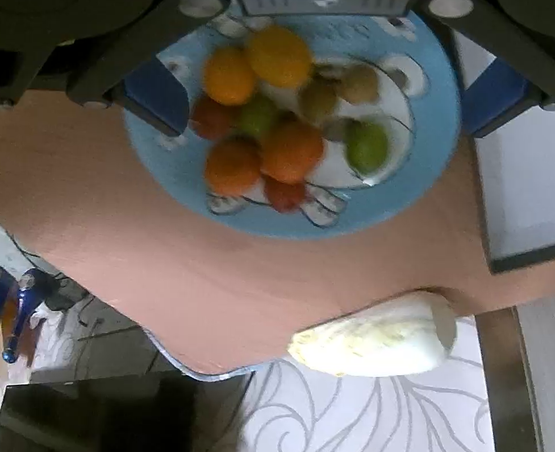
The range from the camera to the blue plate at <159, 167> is 284 millimeters.
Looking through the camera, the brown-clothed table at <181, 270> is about 435 millimeters away.
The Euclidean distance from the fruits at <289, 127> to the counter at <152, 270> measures 256 millimeters.
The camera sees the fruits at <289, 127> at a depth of 258 millimeters.
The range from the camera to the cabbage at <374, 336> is 417 millimeters.
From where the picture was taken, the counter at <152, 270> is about 442 millimeters away.
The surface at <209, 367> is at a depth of 656 millimeters.
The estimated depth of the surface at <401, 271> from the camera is 405 millimeters.
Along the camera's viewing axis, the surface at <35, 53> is 68 millimeters out.
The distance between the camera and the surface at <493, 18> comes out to 58 millimeters.
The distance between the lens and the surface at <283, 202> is 291 millimeters.
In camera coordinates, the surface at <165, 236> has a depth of 393 millimeters.
